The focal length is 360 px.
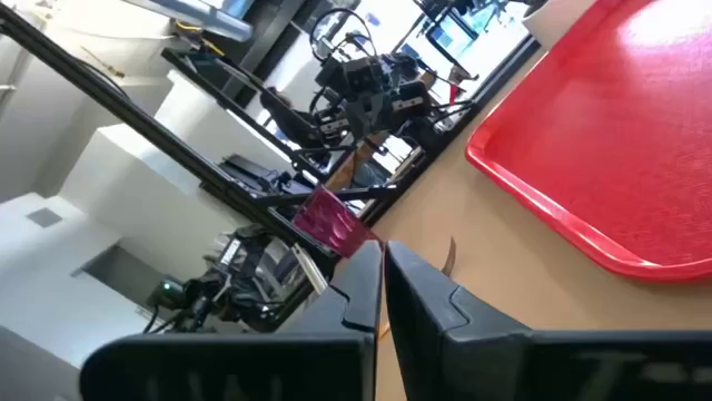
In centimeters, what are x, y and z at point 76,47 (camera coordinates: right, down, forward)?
(-264.1, -144.9, 338.6)

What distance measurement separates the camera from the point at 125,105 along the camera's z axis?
0.733 meters

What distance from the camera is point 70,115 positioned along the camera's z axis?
410.1 centimetres

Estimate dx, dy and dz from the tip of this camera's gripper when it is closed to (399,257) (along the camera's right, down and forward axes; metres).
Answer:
(0.000, -0.004, -0.018)

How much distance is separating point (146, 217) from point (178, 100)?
1545mm

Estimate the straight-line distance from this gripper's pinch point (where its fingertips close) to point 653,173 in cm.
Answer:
28.4

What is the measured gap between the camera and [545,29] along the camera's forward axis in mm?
579

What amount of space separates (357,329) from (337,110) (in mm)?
565

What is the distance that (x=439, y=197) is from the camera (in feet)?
1.967

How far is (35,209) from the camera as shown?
4112 mm

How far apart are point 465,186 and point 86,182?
521.1 centimetres

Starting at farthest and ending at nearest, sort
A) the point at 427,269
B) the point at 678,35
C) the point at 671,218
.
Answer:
the point at 678,35 → the point at 671,218 → the point at 427,269

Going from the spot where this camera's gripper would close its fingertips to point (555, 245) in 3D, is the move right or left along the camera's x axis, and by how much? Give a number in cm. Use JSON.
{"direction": "right", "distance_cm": 16.3}

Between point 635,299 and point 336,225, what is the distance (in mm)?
470

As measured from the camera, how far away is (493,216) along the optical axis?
16.94 inches

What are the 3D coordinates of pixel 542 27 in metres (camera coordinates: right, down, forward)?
(0.297, -0.279, 0.578)

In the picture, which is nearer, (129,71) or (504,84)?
(504,84)

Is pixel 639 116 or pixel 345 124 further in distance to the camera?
pixel 345 124

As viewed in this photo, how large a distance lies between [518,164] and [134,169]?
489.7 cm

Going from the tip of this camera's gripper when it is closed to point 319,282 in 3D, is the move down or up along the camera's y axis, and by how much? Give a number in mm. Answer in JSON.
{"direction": "down", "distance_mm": 147}

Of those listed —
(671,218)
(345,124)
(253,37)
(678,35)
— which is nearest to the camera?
(671,218)

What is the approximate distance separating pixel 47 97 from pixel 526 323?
484.2 centimetres

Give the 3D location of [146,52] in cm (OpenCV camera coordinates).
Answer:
(-257.7, -181.6, 441.0)

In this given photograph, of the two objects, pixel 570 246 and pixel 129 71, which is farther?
pixel 129 71

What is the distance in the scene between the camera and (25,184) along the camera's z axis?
3991 mm

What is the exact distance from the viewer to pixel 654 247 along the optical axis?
0.241 metres

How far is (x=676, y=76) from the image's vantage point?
1.086ft
